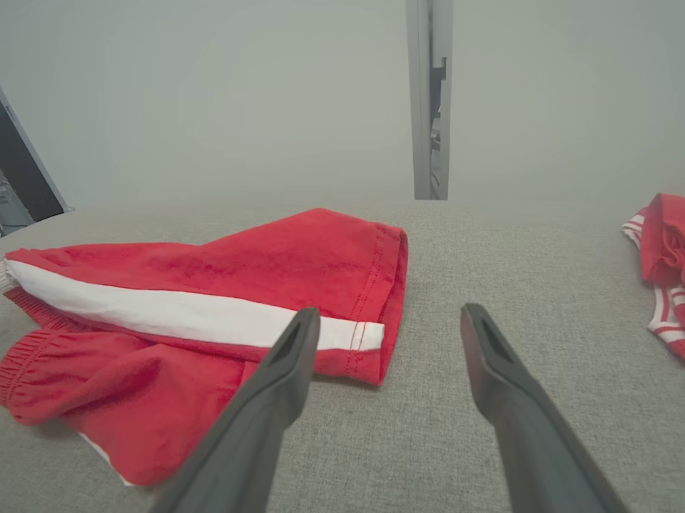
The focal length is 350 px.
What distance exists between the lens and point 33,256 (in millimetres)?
282

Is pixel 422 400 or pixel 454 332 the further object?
pixel 454 332

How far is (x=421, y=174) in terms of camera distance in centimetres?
72.0

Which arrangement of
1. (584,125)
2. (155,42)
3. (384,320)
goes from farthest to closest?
1. (155,42)
2. (584,125)
3. (384,320)

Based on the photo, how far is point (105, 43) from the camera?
77.4 cm

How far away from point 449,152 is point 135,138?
0.704 metres

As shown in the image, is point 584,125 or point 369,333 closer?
point 369,333

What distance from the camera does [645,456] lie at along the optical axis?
0.136m

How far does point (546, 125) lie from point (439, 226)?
417mm

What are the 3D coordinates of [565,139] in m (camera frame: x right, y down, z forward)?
(0.401, -0.214, 0.607)

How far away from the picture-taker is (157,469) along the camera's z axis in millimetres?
164

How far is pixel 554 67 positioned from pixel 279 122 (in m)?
0.514

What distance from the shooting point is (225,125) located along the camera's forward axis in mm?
791

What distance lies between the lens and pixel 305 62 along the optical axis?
682 millimetres

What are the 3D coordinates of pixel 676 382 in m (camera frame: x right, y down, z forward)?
(0.178, 0.067, 0.161)

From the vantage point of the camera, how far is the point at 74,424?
0.645ft

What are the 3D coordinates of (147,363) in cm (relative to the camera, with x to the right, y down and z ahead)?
(-10.1, 5.6, 19.0)

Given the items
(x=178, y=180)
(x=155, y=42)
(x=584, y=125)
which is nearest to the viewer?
(x=584, y=125)

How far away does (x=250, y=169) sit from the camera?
828 millimetres

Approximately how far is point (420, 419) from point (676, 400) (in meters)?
0.133

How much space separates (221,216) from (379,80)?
39.9 cm

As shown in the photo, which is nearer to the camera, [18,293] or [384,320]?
[384,320]

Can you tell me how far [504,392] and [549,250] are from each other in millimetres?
263
